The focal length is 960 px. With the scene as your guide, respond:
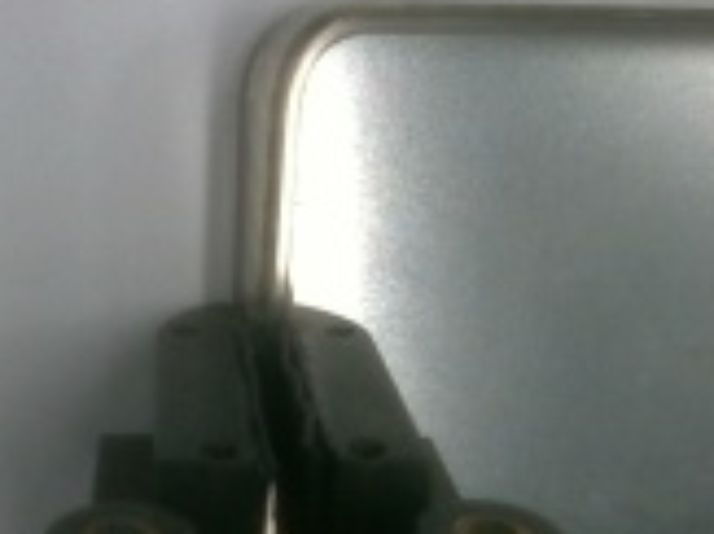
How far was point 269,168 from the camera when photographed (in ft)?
0.336

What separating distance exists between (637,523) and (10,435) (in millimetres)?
89

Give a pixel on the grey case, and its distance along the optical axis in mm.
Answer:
(646, 256), 130 mm

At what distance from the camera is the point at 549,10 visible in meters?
0.115

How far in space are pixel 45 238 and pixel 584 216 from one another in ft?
0.216

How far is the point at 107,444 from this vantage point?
0.266 ft

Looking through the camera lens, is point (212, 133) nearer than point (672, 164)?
Yes

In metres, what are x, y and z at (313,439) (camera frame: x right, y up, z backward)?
(-0.004, -0.014, -0.076)

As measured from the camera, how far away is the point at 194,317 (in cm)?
10.3

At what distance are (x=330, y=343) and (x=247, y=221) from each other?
0.024 metres

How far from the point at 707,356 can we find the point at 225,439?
8.8 cm

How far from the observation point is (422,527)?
69 mm

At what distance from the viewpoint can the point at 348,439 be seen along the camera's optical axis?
0.240ft

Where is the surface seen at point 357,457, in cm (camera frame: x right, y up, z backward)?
(0.0, -1.4, -7.1)

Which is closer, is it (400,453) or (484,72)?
(400,453)

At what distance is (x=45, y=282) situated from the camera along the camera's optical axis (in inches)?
3.82

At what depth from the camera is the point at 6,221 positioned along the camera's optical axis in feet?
0.308

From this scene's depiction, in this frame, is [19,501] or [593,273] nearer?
[19,501]
